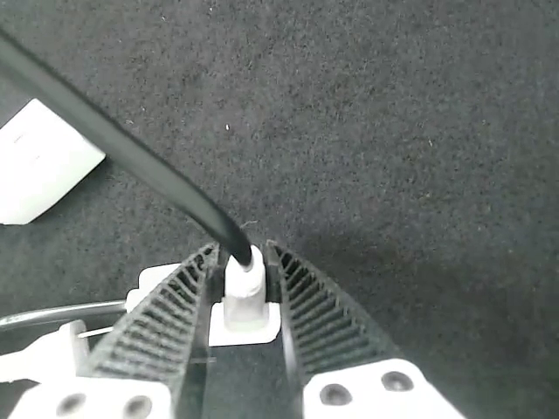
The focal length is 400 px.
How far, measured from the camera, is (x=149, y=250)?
0.160m

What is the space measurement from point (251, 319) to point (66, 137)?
3.82 inches

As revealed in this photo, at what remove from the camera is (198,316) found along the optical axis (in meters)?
0.097

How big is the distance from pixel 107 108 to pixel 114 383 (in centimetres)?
12.6

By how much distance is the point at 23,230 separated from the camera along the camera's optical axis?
169 mm

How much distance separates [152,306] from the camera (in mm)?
97

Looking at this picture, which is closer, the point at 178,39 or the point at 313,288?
the point at 313,288

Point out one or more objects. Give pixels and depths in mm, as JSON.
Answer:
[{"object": "white plug", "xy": [243, 301], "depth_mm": 116}, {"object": "white outlet socket", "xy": [35, 170], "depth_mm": 150}]

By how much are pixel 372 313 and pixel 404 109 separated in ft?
0.255

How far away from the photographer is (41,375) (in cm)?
14.8

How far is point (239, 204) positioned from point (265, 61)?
2.32 inches

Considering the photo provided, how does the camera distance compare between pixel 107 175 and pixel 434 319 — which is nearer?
pixel 434 319

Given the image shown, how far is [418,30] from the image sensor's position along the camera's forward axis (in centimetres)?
15.3

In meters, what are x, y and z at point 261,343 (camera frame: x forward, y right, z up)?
(0.151, -0.005, -0.053)

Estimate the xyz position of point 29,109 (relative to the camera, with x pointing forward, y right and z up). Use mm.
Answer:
(153, -94, 36)

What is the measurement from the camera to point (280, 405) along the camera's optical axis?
0.486 ft

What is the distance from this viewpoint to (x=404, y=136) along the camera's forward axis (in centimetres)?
15.1

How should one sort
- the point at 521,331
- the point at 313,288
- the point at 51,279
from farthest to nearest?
1. the point at 51,279
2. the point at 521,331
3. the point at 313,288
